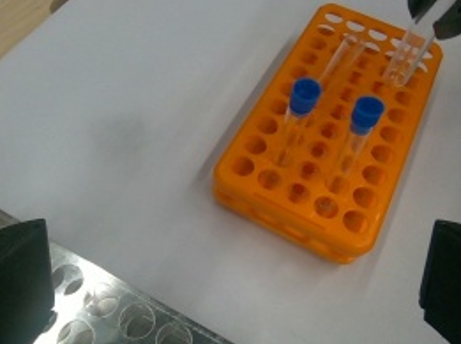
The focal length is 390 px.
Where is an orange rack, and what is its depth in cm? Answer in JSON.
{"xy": [272, 193], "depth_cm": 27.6}
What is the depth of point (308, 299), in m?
0.293
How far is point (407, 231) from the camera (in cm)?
32.3
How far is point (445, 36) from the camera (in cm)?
20.0
